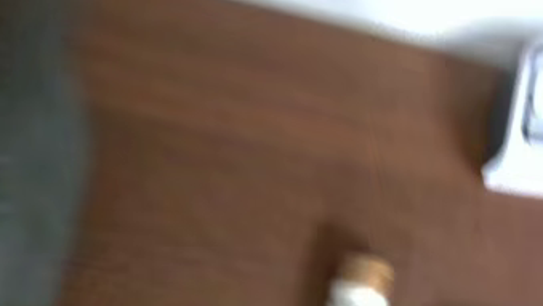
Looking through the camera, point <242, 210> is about 476 millimeters away.
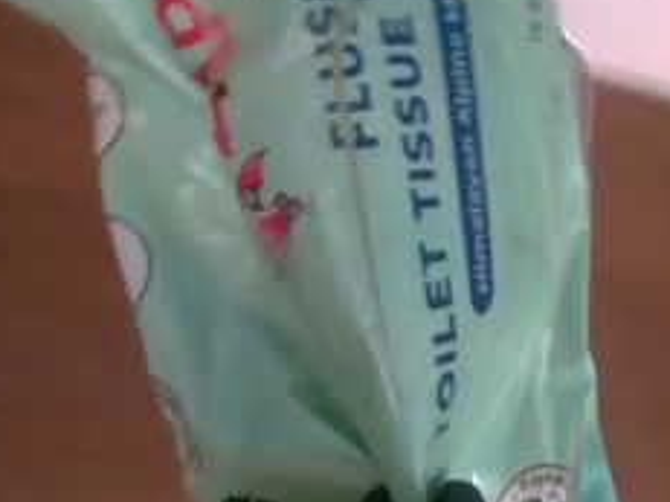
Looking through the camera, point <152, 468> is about 494 millimeters away.
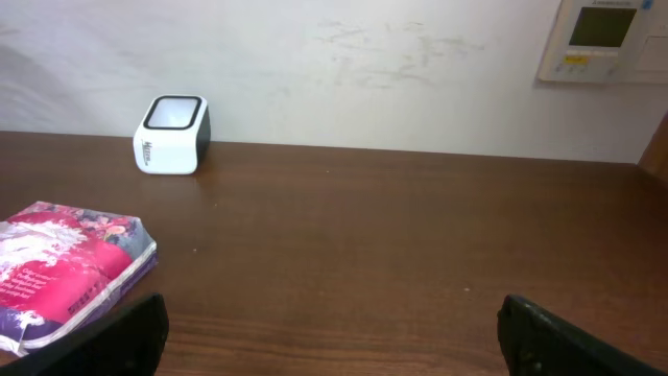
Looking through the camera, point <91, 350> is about 67 millimeters away.
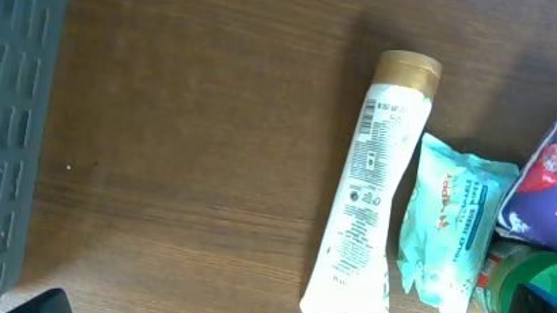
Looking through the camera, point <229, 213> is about 360 millimeters away.
